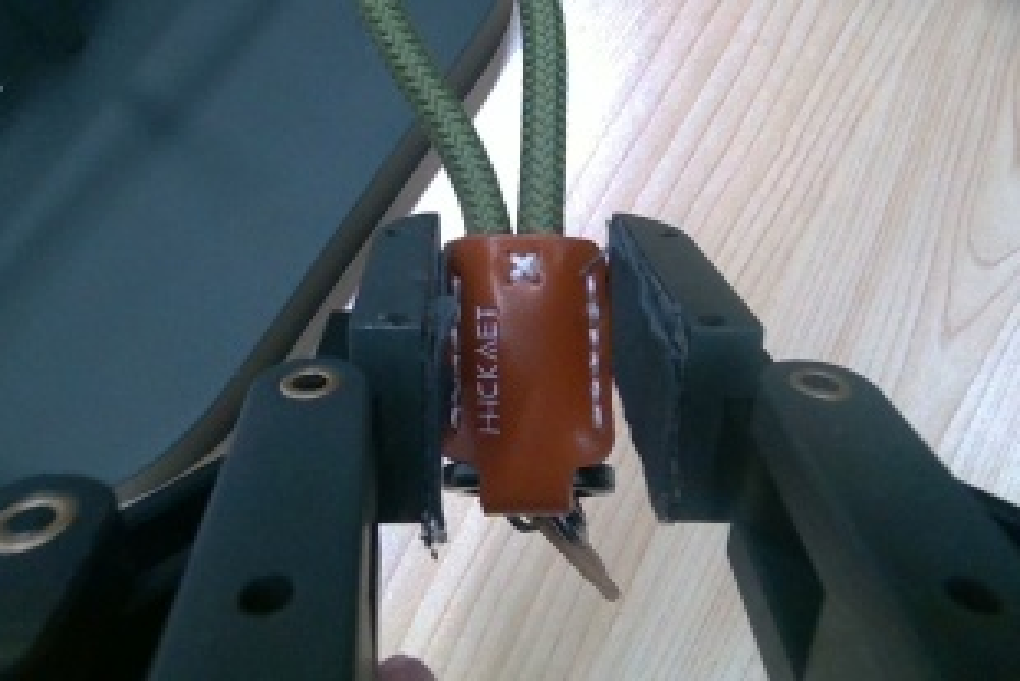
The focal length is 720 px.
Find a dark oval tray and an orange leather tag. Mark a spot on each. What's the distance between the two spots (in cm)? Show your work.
Dark oval tray: at (93, 212), depth ~ 25.6 cm
Orange leather tag: at (531, 429), depth ~ 9.1 cm
Gap across the image ~ 15.2 cm
Depth gap = 25.6 - 9.1 = 16.5 cm
Total distance = sqrt(gap across the image**2 + depth gap**2) = sqrt(15.2**2 + 16.5**2) = 22.4 cm
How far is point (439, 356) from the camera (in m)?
0.085
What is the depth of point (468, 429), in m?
0.092
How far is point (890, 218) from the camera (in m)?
0.247
